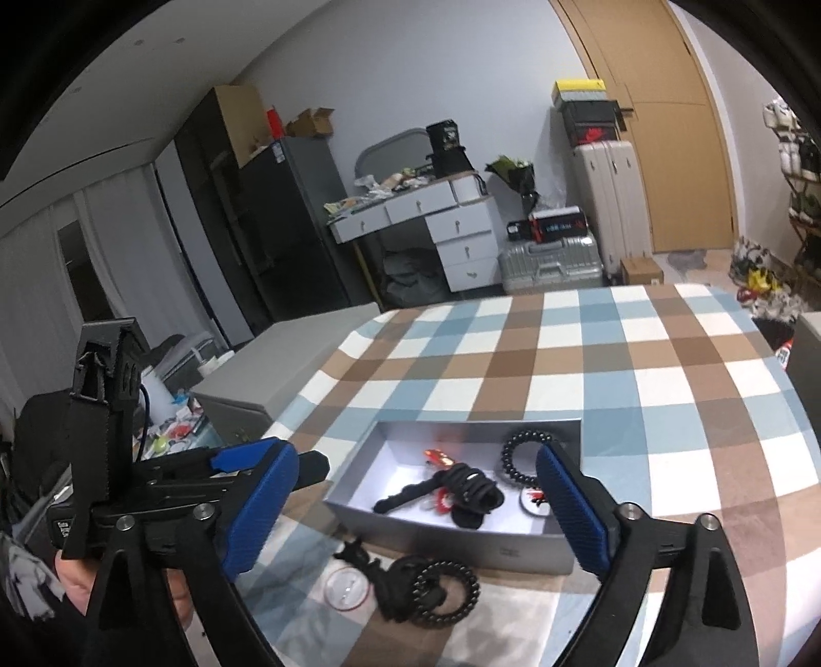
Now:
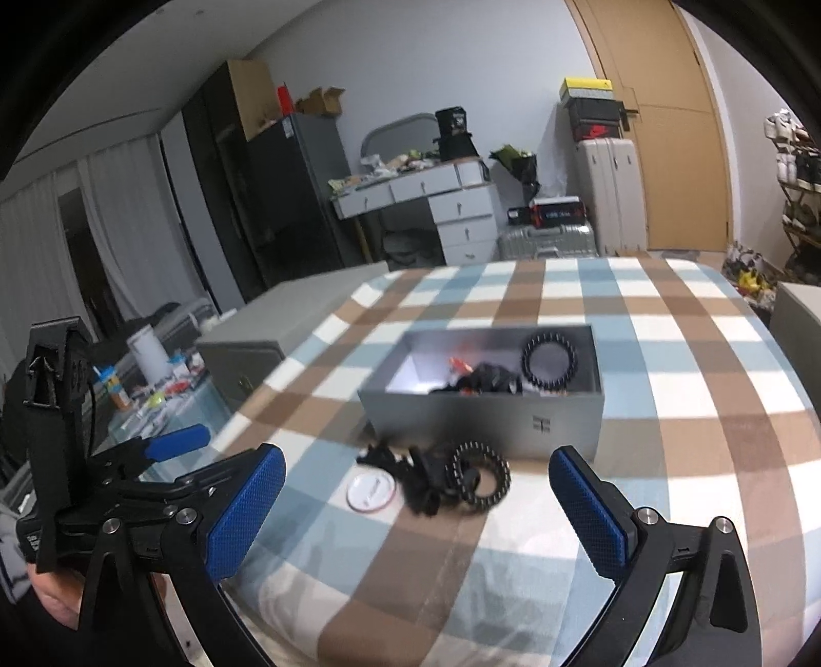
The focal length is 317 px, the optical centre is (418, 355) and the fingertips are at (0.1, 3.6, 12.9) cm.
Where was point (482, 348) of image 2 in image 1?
[460, 440]
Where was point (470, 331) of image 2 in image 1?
[447, 424]
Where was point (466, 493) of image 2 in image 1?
[428, 614]
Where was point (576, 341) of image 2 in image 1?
[564, 435]
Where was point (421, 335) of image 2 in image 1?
[395, 426]
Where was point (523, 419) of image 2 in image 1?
[490, 546]
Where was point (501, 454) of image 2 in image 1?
[471, 569]
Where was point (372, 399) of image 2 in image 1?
[340, 510]
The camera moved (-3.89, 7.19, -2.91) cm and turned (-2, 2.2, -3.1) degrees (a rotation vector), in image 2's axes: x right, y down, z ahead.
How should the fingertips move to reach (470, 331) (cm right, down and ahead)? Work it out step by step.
In image 1: (447, 424)
Lens distortion: small
With the camera's turn undone = (447, 424) rotated by (2, -2.2, 3.1) degrees = (431, 413)
Shift in y = 413 − 331 = 82 px
Pixels from centre = 413 − 355 = 58 px
Depth = (focal length × move down − pixels from centre × move ahead) / shift = (317 × 7.19 − 58 × (-2.91)) / 82 = (2279.23 − (-168.78)) / 82 = 2448.01 / 82 = 29.9 cm
Right of the camera = (x − centre x) × depth / focal length = (470 − 418) × 29.9 / 317 = 4.9 cm
Down from the camera = (y − centre y) × depth / focal length = (331 − 355) × 29.9 / 317 = -2.3 cm
Offset = (right, down, depth) − fingertips = (4.9, -2.3, 29.9) − (0.1, 3.6, 12.9) = (4.8, -5.9, 17.0) cm
Between the fingers? no
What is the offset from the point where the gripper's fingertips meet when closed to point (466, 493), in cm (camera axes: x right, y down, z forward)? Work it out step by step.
In image 1: (428, 614)
Lens distortion: too large to triangulate
Depth by eye ≈ 18.4 cm
Right of the camera ≈ 3.0 cm
Down from the camera ≈ 8.7 cm
Offset = (right, down, depth) − fingertips = (3.0, 8.7, 18.4) − (0.1, 3.6, 12.9) = (2.9, 5.1, 5.5) cm
Between the fingers? no
